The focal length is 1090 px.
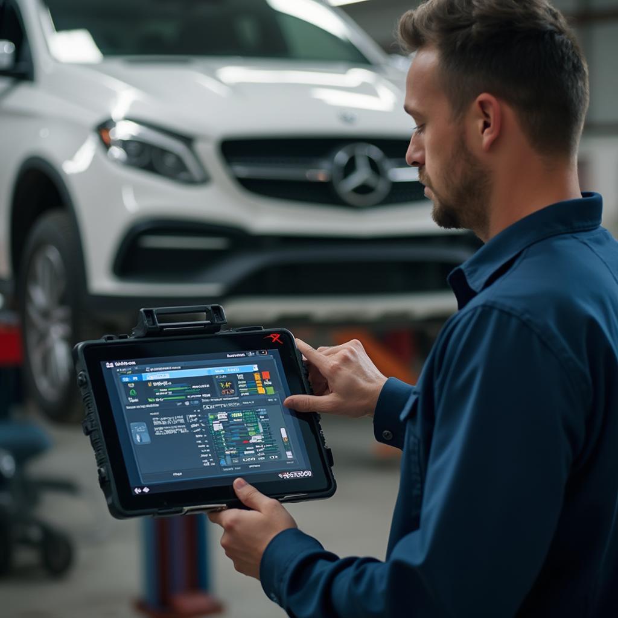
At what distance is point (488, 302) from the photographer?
930 mm

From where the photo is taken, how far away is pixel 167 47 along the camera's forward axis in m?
3.79

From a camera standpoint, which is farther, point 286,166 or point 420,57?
point 286,166

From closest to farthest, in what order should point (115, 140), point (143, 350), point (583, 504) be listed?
point (583, 504) → point (143, 350) → point (115, 140)

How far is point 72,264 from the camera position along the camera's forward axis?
3.28 meters

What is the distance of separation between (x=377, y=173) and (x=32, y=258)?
1.13 m

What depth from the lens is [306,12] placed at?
4199 millimetres

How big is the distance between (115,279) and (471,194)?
7.44 ft

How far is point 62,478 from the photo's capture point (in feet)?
14.3

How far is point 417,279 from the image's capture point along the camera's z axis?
3.46 meters

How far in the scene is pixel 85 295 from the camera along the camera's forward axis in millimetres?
3232

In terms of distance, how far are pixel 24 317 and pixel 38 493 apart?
1029 mm

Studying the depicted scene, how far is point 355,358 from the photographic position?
1373 mm

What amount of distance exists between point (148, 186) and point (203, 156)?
0.20 meters

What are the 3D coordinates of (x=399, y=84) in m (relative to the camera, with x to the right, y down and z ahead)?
(0.32, -0.79, 3.83)

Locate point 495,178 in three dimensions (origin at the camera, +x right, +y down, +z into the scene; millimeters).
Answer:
(176, -123, 1031)

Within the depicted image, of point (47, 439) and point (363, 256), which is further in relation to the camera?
point (47, 439)

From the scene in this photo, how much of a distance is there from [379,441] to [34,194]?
100.0 inches

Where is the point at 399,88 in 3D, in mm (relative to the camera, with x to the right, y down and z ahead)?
(310, -759, 3766)

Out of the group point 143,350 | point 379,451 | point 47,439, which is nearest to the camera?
point 143,350

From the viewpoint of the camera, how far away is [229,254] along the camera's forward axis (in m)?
3.23

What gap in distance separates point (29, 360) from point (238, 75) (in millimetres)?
1126

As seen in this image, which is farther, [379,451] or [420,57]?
[379,451]
